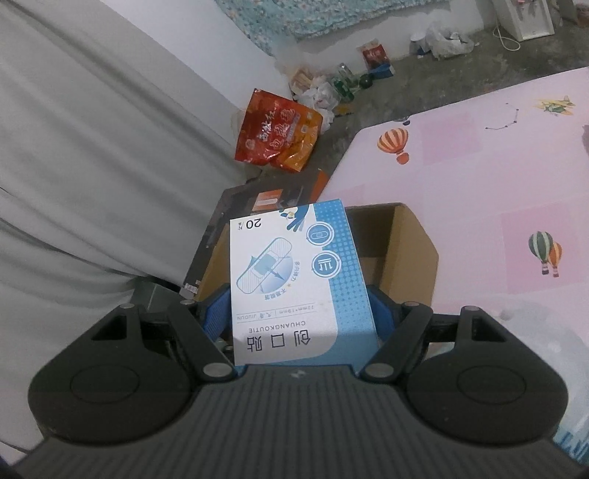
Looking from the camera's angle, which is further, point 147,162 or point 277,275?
point 147,162

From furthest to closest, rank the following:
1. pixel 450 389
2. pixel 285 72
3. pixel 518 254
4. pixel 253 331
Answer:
pixel 285 72 > pixel 518 254 > pixel 253 331 > pixel 450 389

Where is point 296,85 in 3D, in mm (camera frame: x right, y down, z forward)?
(-33, -935, 1571)

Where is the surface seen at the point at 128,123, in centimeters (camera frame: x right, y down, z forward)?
(-91.7, -57.9, 115.7)

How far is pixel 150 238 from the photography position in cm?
125.2

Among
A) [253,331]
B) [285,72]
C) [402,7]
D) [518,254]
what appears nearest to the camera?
[253,331]

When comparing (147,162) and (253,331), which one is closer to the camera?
(253,331)

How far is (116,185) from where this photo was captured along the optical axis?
3.686 feet

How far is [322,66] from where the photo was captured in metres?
1.500

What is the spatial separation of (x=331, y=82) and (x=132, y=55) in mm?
1180

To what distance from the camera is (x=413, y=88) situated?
116.3 centimetres

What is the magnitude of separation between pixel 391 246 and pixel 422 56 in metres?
1.544

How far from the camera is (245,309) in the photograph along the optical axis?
0.381 feet

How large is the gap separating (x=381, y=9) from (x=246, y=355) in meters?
1.636

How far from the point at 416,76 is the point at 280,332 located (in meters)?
1.510

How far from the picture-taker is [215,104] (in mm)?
1352

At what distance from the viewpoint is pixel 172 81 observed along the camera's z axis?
1158mm

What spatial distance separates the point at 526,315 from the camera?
8.14 inches

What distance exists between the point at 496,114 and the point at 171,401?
49.2 centimetres

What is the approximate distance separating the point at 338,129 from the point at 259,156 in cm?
45.3

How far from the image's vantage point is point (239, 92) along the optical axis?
146.4 centimetres

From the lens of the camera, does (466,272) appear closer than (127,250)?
Yes

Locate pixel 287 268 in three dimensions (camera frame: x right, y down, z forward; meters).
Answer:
(-0.006, 0.016, 0.124)
